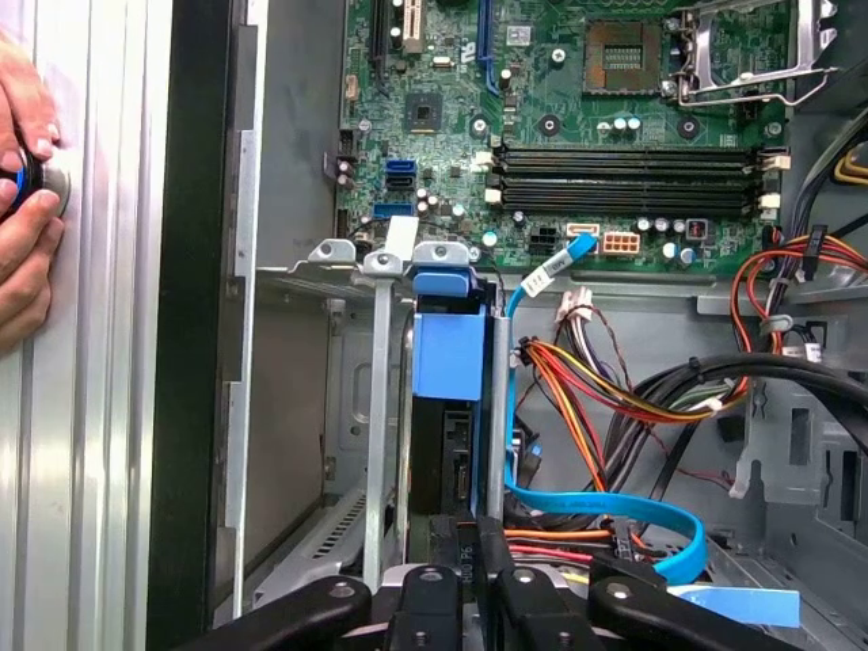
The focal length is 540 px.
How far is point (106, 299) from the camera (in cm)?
34.9
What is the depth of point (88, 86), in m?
0.349
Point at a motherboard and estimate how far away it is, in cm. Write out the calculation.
Pixel: (525, 125)
Edges: (341, 132), (785, 138)
Size in the image = sqrt((785 - 341)^2 + (138 - 132)^2) = 444 px
True size ≈ 24.0 cm
Distance from the camera = focal length * true size / size in the image = 540 * 24.0 / 444 = 29.2 cm
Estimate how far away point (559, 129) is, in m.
0.296
